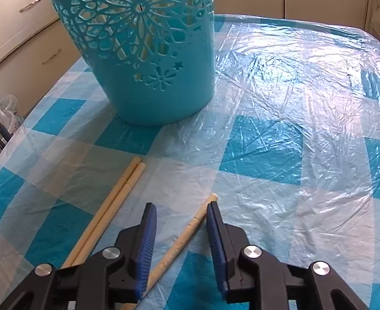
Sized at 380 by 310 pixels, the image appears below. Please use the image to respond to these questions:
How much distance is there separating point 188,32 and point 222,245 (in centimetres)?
12.3

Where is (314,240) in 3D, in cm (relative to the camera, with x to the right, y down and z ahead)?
(7.0, 4.7, 10.5)

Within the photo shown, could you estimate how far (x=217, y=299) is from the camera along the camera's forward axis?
96 millimetres

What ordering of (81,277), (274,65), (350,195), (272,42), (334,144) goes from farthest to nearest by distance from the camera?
1. (272,42)
2. (274,65)
3. (334,144)
4. (350,195)
5. (81,277)

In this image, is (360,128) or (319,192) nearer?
(319,192)

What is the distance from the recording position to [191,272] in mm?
108

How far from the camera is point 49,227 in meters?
0.137

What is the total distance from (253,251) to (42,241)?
0.469 ft

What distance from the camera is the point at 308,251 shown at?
0.103 m

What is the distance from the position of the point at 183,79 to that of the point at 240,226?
4.14 inches

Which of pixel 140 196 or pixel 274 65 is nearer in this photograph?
pixel 140 196

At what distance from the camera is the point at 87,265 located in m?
0.067

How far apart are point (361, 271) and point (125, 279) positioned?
120 millimetres

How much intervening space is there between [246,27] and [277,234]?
0.282 meters

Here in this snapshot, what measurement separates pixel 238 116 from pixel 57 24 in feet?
4.123

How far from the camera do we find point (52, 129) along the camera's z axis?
211 millimetres

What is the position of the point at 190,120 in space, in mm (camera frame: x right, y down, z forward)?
(0, -28, 182)

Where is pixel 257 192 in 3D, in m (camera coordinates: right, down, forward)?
(0.041, 0.023, 0.133)

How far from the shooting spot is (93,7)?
0.100 metres

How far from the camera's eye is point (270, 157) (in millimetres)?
147

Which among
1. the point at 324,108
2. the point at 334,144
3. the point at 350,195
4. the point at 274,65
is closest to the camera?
the point at 350,195

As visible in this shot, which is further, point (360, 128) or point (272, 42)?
point (272, 42)

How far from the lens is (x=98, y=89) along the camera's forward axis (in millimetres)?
240
